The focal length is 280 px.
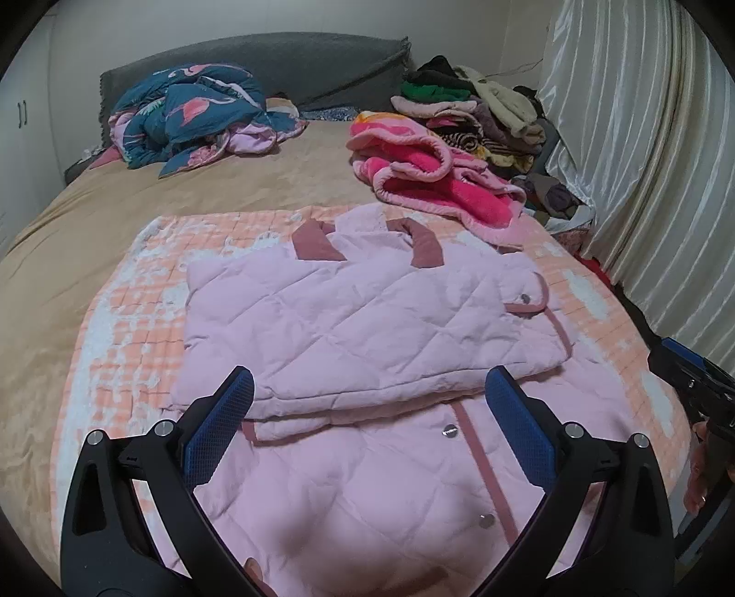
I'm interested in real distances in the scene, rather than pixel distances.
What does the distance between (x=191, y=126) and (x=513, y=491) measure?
1.190 m

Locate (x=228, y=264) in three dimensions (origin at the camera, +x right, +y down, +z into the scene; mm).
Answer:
(-162, -32, 300)

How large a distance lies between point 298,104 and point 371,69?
53.5 cm

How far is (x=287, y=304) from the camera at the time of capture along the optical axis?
0.267 m

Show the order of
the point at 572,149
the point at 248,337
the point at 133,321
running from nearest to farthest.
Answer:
the point at 248,337 < the point at 133,321 < the point at 572,149

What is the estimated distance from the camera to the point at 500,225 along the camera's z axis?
53.6 centimetres

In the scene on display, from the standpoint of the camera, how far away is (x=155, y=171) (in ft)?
2.508

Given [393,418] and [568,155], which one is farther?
[568,155]

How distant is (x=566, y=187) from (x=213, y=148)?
1753mm

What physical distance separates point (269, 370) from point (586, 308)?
555 millimetres

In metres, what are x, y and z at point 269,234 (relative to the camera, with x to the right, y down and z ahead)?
(-0.178, -0.105, 0.484)

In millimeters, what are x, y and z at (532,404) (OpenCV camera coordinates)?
(55, 37, 78)

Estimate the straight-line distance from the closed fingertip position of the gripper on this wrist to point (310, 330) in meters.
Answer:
0.130

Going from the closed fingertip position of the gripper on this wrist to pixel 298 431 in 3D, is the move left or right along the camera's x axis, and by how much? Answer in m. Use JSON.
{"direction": "left", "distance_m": 0.058}

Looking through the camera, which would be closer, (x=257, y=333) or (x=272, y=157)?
(x=257, y=333)

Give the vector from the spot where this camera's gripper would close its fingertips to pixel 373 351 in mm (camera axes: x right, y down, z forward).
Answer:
(5, 15, 109)

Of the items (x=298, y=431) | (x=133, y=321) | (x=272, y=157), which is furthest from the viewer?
(x=272, y=157)

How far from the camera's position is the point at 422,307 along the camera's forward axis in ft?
0.925

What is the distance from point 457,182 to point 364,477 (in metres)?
0.657

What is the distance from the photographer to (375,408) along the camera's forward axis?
0.757 feet

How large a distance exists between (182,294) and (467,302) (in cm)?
38.9

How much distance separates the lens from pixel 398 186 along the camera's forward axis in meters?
0.650

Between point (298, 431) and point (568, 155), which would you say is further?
point (568, 155)

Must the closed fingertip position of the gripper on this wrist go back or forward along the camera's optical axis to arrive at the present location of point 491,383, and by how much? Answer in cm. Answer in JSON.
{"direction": "back", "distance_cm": 2.8}

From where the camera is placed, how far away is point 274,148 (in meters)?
0.919

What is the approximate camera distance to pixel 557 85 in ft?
3.778

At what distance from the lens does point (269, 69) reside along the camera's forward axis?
126.6 centimetres
